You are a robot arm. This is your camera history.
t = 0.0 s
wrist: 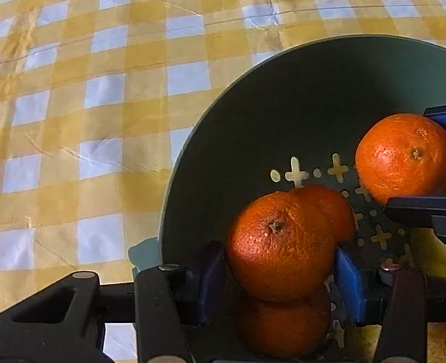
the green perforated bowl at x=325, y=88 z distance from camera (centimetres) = 19.9
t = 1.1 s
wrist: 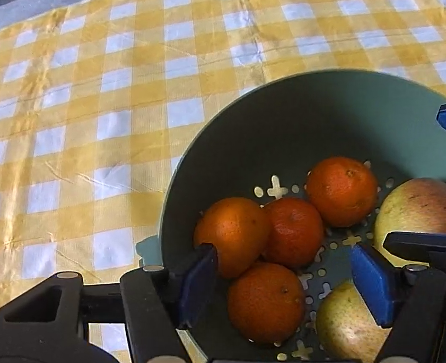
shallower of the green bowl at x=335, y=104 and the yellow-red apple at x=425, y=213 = yellow-red apple
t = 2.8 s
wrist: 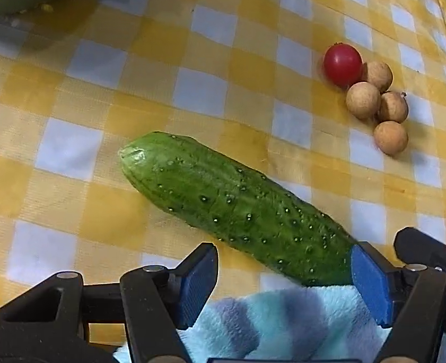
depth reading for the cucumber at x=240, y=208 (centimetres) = 18.0
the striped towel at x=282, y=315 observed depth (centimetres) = 17.5
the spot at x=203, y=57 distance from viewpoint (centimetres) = 24.0
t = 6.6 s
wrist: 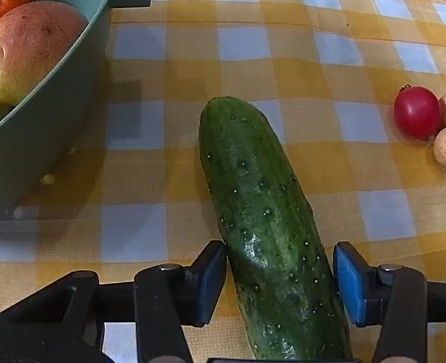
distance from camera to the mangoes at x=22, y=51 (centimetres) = 14.4
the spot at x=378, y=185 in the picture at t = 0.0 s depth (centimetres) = 16.4
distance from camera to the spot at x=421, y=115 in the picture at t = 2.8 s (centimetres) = 30.5
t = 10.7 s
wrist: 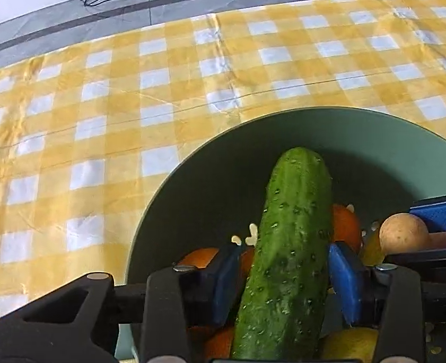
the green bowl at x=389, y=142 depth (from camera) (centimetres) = 22.2
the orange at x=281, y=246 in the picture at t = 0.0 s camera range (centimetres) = 14.0
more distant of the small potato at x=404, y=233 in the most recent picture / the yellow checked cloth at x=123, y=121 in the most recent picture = yellow checked cloth
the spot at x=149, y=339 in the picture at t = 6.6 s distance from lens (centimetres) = 7.2
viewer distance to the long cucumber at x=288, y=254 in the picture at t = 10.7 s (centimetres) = 17.8
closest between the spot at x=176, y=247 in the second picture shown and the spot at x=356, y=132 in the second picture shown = spot at x=176, y=247 in the second picture shown
